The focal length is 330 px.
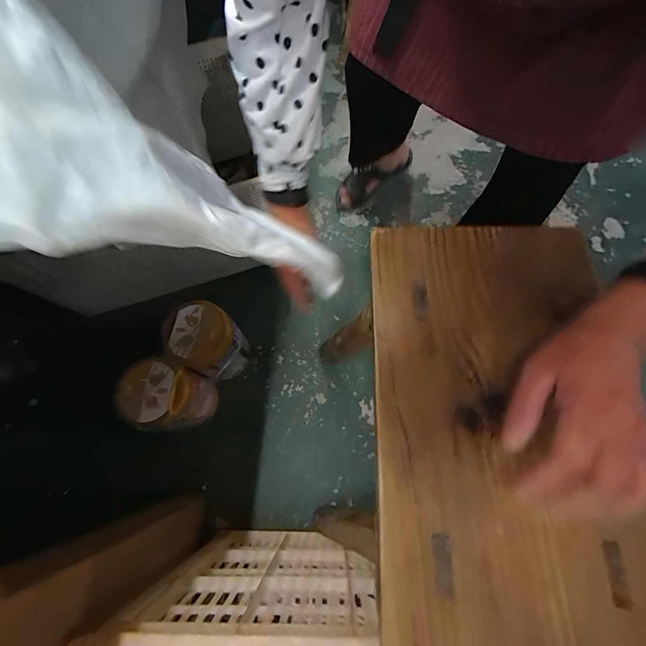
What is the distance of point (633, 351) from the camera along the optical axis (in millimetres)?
211

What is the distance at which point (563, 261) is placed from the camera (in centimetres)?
34.4

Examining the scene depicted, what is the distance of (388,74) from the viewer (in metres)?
0.467

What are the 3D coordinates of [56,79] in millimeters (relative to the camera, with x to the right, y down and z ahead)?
(-118, -108, 145)

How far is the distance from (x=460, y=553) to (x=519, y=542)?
0.047 meters

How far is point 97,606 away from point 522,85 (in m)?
0.774

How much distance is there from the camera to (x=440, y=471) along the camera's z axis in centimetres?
26.8

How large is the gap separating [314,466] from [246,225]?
2.068 ft

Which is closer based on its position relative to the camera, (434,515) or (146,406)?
(434,515)

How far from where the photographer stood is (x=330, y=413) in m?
0.758

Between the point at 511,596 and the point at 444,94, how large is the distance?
574 mm

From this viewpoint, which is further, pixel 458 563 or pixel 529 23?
pixel 529 23

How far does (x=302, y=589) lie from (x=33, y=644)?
275 mm

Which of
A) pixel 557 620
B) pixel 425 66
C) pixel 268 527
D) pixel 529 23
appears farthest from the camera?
pixel 268 527

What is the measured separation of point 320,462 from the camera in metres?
0.723

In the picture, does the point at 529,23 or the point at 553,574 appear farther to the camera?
the point at 529,23

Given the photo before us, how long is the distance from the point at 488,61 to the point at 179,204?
1.515 ft

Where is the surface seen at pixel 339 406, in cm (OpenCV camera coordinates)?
(3.9, 19.6, 76.2)

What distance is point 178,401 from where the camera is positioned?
0.586 meters

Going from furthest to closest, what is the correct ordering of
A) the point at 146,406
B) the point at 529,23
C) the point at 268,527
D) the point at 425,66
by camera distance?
the point at 268,527 > the point at 146,406 > the point at 425,66 > the point at 529,23

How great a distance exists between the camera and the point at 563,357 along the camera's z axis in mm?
223

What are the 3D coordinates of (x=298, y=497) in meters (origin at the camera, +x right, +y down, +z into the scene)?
(-0.052, 0.372, 0.695)

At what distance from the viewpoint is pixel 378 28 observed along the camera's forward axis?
1.434 ft
